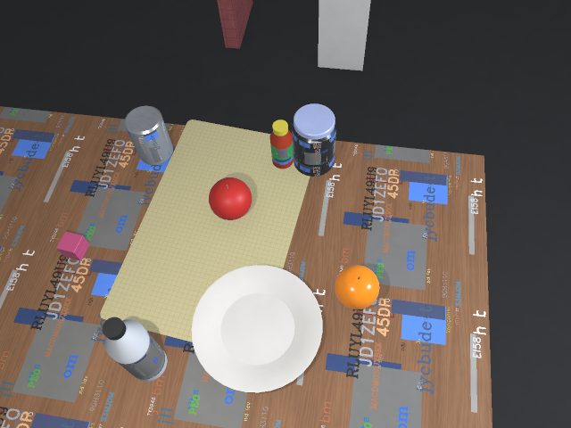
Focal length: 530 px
The plate seen at column 257, row 328 has a depth from the camera of 936 millimeters.
The cube seen at column 73, row 246 has a depth from the camera of 997 millimeters.
The bottle seen at column 281, row 144 has a depth from the camera of 1041 millimeters.
